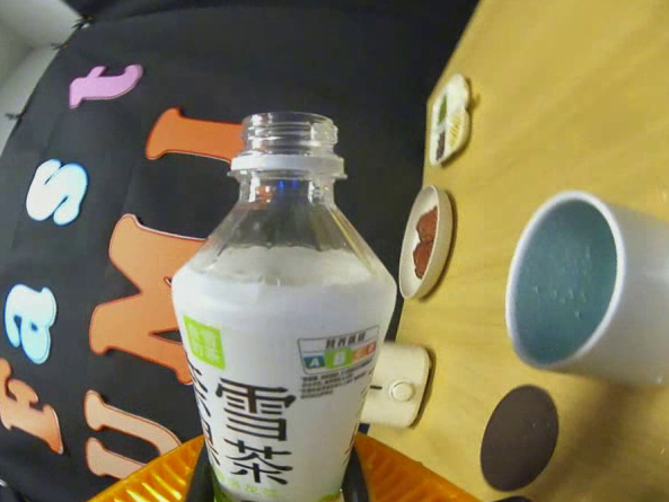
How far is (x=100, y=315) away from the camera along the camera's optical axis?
2.215 feet

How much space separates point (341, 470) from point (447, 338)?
1.200 feet

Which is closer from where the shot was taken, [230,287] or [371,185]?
[230,287]

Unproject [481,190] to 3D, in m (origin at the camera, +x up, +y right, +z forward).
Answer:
(0.093, 0.193, 0.453)

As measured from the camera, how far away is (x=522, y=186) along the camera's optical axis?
0.35m

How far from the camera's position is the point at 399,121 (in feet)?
2.55

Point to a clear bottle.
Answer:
(281, 346)

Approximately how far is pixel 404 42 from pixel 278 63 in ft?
1.13

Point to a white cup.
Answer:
(618, 296)

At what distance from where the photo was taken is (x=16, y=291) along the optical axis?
2.352 ft

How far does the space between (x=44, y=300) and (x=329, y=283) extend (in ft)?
3.13

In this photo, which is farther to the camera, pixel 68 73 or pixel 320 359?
pixel 68 73

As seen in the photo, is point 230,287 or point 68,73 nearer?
point 230,287

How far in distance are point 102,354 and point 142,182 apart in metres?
0.46

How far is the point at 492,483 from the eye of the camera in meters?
0.22

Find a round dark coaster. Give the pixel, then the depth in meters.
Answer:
(519, 438), 0.219 meters

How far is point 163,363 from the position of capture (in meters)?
0.66

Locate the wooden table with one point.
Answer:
(618,75)

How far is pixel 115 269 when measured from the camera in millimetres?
706

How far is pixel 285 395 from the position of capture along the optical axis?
0.08 meters

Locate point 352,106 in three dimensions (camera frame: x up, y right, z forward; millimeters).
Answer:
(376, 51, 783)
